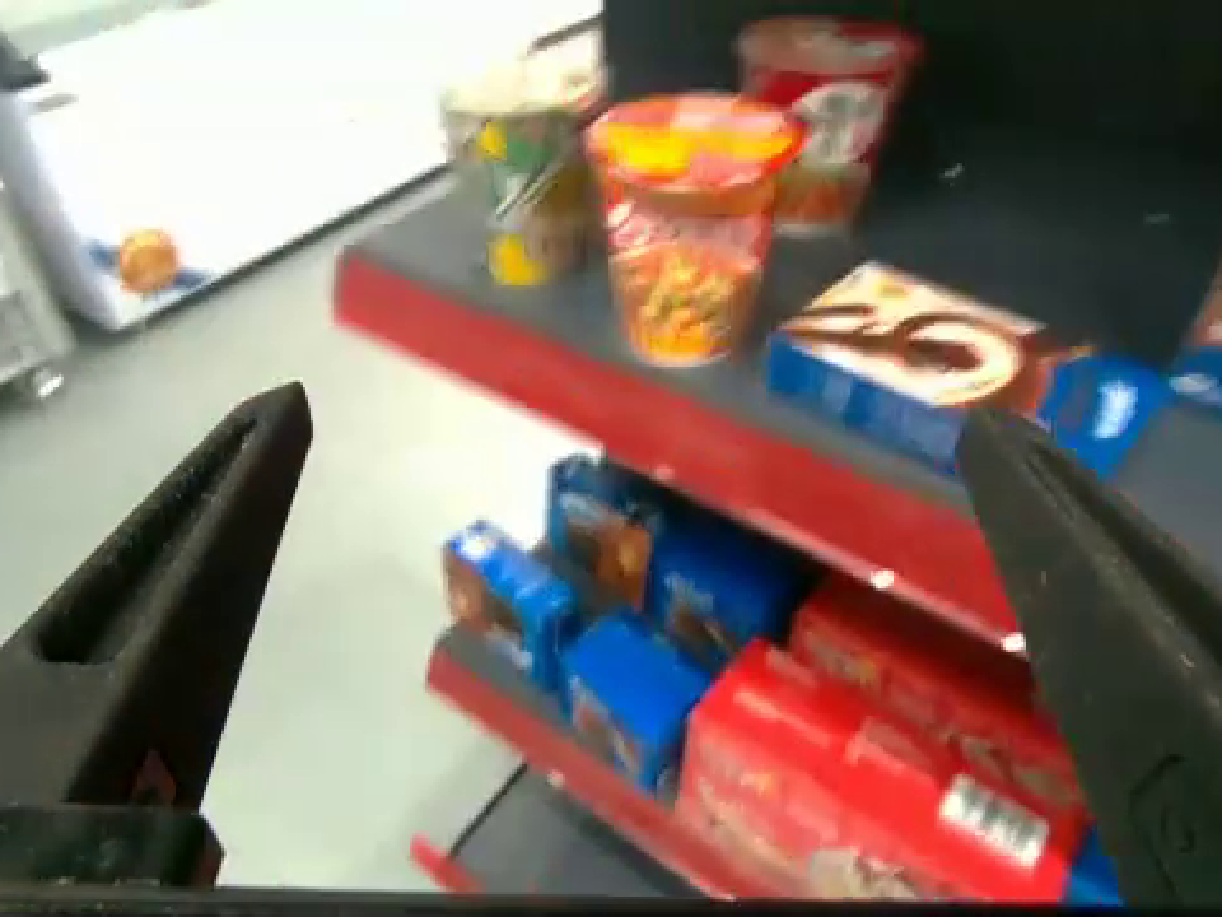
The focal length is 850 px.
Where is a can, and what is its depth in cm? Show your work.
Location: (512, 110)
Edges: (509, 65), (533, 283)
Apparent size = sqrt((533 - 509)**2 + (283 - 65)**2) = 219 px
Actual size ~ 11.5 cm
Distance from the camera = focal length * actual size / apparent size = 850 * 11.5 / 219 = 44.6 cm
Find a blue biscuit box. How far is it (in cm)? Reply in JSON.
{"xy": [637, 686], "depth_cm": 68.1}
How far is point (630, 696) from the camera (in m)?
0.676
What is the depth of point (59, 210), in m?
2.125
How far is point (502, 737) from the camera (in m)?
0.820
